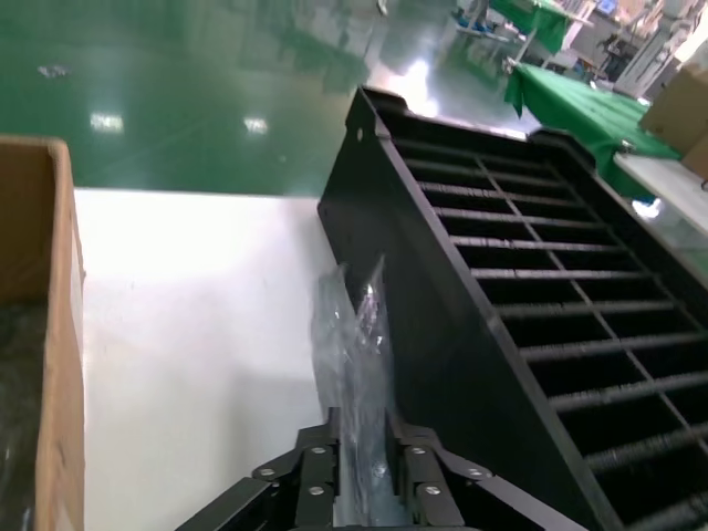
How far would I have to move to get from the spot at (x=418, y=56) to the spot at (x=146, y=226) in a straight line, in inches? Looks like 156 inches.
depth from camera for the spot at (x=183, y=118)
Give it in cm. Its depth is about 194 centimeters.
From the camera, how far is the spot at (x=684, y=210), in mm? The spot at (x=684, y=210) sits about 1226 millimeters away.
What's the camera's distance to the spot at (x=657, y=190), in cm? The camera is 127 centimeters from the spot at (x=657, y=190).
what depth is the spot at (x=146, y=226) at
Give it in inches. Approximately 17 inches.
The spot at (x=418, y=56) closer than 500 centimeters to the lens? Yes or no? yes
